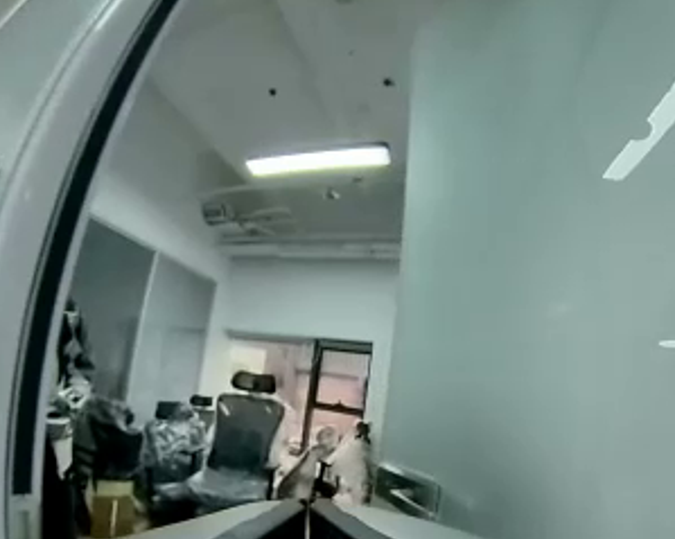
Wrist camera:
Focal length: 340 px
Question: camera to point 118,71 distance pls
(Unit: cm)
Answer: Close to 32.0 cm.

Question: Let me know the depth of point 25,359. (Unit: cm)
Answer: The camera is 21.9 cm from point 25,359.

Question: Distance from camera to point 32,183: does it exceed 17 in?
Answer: No.

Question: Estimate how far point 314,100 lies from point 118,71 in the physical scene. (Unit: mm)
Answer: 3057 mm or so.

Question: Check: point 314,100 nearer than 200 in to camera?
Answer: Yes.

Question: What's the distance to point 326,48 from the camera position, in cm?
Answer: 256.0 cm from the camera.

